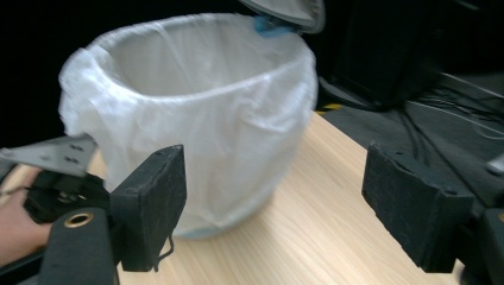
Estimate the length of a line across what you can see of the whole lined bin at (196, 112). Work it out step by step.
Actual size ≈ 24.8 cm
Opposite edges: (97, 38), (285, 169)
Size in pixels = √((285 - 97)² + (169 - 38)²) = 229 px
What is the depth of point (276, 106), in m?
0.24
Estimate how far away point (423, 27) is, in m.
1.31
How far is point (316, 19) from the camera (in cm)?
23.8
